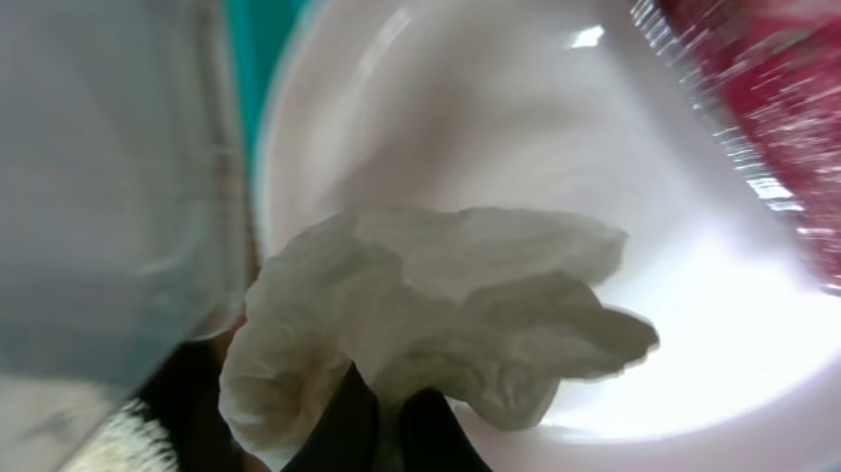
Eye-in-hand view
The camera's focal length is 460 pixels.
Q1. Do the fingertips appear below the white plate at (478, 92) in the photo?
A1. yes

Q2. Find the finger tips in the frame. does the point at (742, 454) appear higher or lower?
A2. lower

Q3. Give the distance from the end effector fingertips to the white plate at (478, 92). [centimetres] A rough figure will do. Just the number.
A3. 8

